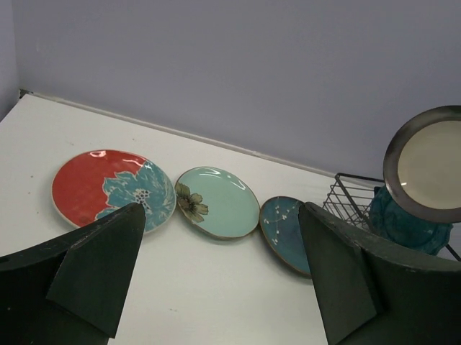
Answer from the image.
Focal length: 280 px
**Getting the brown flower to the dark teal plate @ (279, 222) means moving it which way on screen, right or left?**
right

**Does the pale mint plate @ (215, 200) measure less than 30 cm in width?**
Yes

